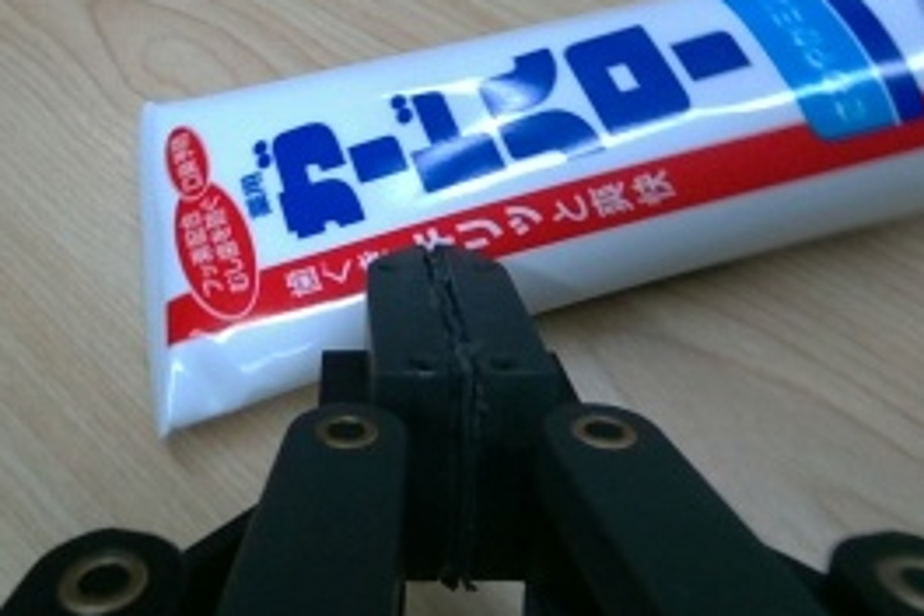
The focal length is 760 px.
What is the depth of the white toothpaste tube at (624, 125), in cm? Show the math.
True size ≈ 4.1 cm
Edge pixels: (601, 16), (657, 276)
Size in the image = √((657 − 601)² + (276 − 16)²) = 266 px
Distance = focal length × true size ÷ size in the image = 760 × 4.1 ÷ 266 = 11.7 cm
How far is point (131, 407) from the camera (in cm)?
12.6
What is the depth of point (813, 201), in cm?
11.1
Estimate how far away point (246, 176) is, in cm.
11.9
